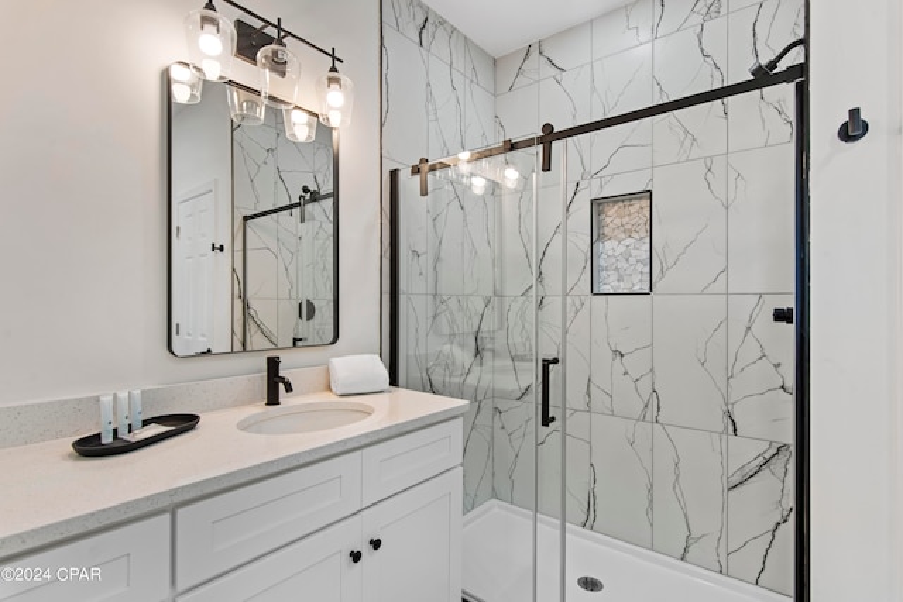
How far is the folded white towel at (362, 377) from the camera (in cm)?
167.4
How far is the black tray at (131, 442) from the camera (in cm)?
103.1
